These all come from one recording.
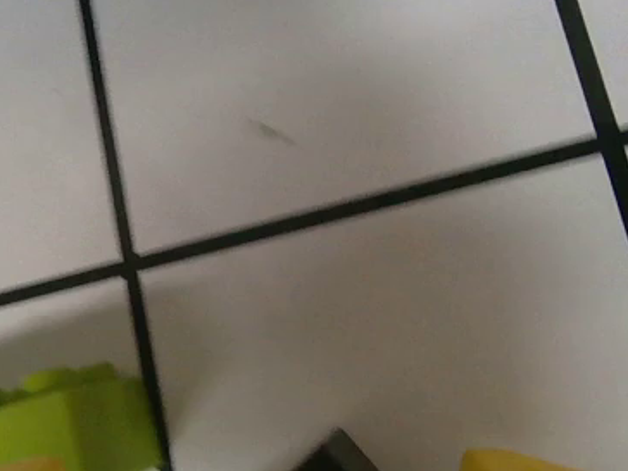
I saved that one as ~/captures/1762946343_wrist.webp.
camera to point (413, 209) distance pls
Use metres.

Approx. 0.137 meters.

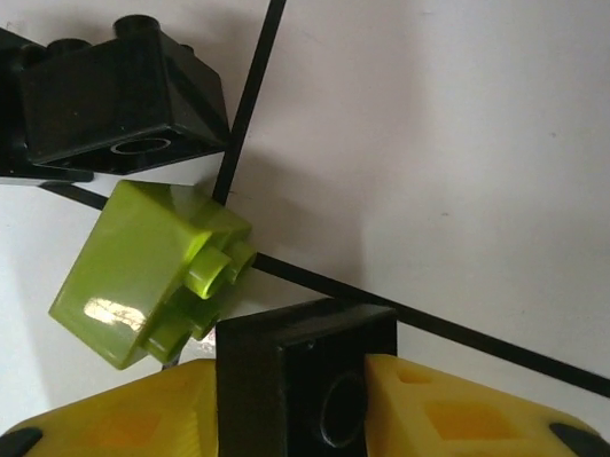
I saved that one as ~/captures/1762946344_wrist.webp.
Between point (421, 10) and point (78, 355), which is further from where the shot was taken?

Point (78, 355).

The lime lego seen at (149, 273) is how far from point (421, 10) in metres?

Approx. 0.080 meters.

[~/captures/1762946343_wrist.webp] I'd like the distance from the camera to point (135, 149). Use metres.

Approx. 0.151 meters.

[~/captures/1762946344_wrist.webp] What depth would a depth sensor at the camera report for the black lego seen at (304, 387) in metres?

Approx. 0.074 meters.

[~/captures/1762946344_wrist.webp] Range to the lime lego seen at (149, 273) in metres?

Approx. 0.081 meters.

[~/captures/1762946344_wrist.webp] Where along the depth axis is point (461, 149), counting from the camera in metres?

Approx. 0.100 meters.

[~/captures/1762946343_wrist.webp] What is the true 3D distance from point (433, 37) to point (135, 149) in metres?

Approx. 0.068 meters.

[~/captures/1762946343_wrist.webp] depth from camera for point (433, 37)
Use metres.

Approx. 0.140 meters.

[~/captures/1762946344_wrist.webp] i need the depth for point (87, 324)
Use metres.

Approx. 0.085 meters.

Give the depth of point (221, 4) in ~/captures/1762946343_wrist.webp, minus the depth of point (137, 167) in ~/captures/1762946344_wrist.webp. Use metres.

0.043 meters.

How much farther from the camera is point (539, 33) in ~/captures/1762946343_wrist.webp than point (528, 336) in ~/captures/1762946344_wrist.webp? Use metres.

0.037 meters.

